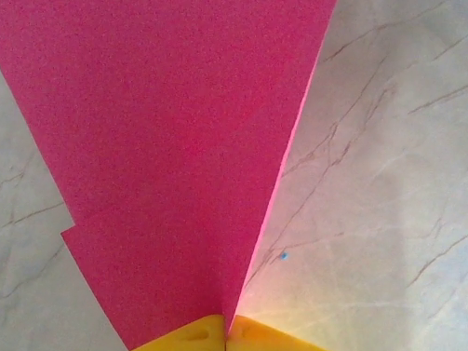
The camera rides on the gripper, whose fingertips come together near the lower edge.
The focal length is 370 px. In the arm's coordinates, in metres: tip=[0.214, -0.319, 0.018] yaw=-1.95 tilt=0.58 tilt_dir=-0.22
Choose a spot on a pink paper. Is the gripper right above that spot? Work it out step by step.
Pink paper: pixel (158, 86)
Going straight down, the gripper lands at: (227, 333)
Offset right in the picture ≈ -0.018 m
Offset up in the picture ≈ 0.068 m
Picture right, in the arm's axes = (cos(yaw), sin(yaw)) = (cos(-1.95), sin(-1.95)) = (-0.370, -0.929)
Picture up, in the arm's axes = (-sin(yaw), cos(yaw)) = (0.929, -0.370)
Move = offset right × picture right + offset up × picture up = -0.018 × (-0.370, -0.929) + 0.068 × (0.929, -0.370) = (0.070, -0.008) m
Target = tip + move = (0.214, -0.319) + (0.070, -0.008) = (0.284, -0.327) m
Distance to move = √(0.070² + (-0.008)²) = 0.070 m
Lined up (within 0.02 m)? 0.070 ≥ 0.02, so no
